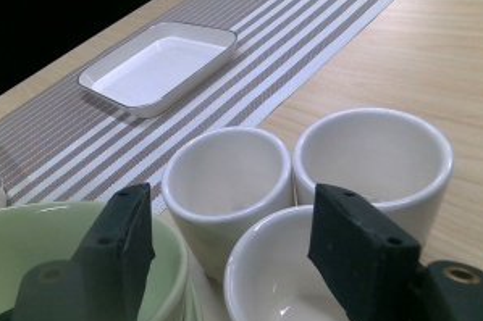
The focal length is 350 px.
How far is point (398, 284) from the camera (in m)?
0.073
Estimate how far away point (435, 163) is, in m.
0.144
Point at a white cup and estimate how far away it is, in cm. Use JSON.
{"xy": [373, 152], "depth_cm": 17.9}
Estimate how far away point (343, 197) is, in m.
0.093
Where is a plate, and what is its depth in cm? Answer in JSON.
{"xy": [155, 66], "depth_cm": 41.1}
